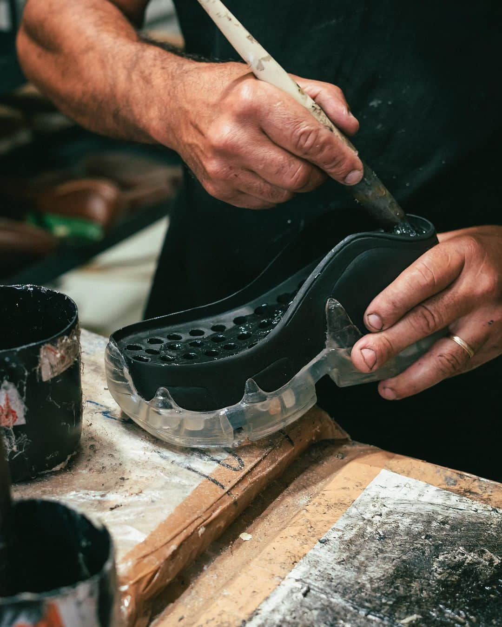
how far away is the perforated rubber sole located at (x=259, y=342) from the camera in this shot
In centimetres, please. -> Somewhere near 73.7 cm.
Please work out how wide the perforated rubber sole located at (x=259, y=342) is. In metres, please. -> My estimate is 0.103 m.
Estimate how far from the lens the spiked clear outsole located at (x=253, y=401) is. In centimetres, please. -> Maybe 74.2 cm.
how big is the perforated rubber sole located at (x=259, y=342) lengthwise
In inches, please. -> close to 10.4 in
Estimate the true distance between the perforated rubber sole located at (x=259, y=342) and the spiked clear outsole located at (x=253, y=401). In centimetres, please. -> I'd say 4.4 cm.
